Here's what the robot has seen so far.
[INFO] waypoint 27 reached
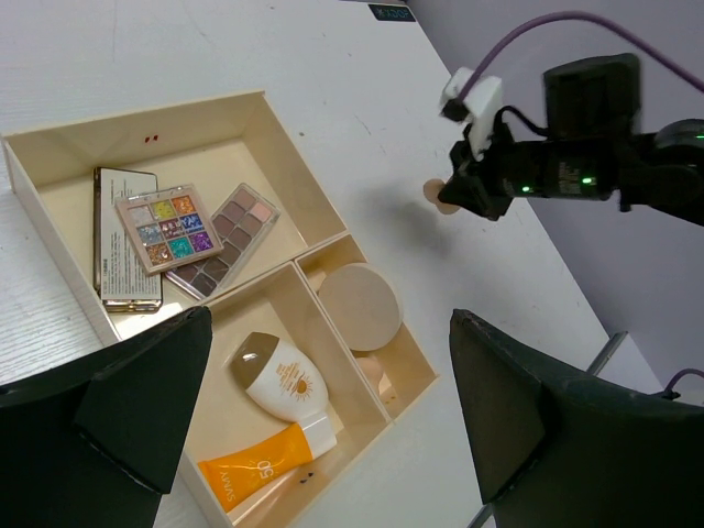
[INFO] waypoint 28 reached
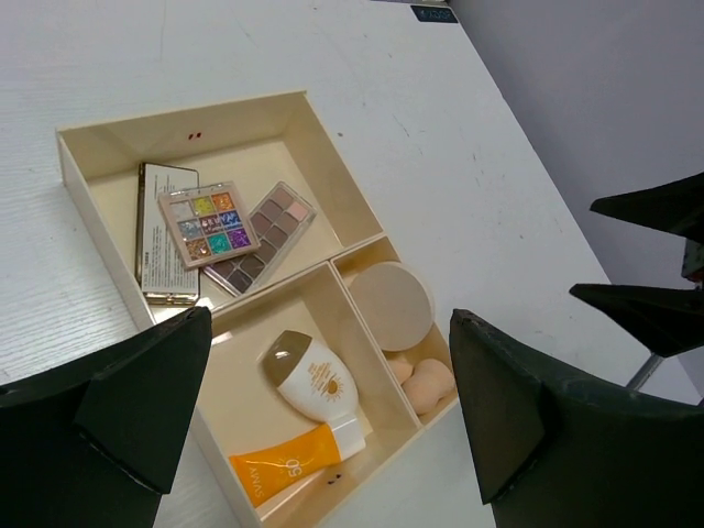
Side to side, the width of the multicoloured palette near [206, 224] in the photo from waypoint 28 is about three inches.
